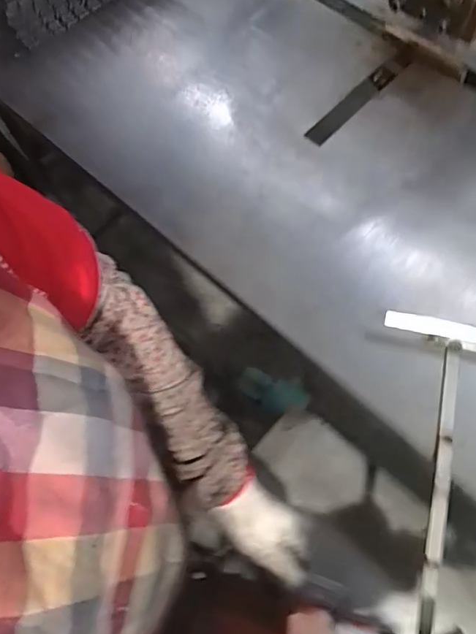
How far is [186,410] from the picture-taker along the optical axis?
0.443 m

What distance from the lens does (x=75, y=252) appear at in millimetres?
348

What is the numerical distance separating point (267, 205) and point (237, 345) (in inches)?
32.63

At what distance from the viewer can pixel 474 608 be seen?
0.507m

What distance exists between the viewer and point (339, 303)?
0.503 m

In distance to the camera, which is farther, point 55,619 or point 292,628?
point 292,628

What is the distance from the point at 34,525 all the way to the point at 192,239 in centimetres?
36.3

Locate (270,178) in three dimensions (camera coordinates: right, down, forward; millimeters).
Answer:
(37, -159, 577)

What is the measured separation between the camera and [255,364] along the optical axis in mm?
1320

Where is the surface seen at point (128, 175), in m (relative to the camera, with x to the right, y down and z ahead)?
(-0.129, -0.167, 0.592)

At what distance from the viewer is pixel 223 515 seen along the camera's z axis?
18.27 inches

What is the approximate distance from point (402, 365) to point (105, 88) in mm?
493

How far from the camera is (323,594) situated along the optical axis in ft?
1.726

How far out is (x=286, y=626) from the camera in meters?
0.503

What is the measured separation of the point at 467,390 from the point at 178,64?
519 millimetres

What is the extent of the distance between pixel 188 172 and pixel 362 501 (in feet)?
1.398

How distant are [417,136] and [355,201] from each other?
0.366 ft

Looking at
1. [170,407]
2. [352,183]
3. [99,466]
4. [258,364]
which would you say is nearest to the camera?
[99,466]

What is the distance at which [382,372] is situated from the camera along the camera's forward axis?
0.475m

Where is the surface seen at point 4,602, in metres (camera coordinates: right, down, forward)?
(-0.094, 0.115, 0.200)

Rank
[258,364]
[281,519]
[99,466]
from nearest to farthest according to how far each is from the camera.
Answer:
1. [99,466]
2. [281,519]
3. [258,364]

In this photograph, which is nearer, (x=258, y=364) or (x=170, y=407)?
(x=170, y=407)

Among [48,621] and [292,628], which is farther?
[292,628]
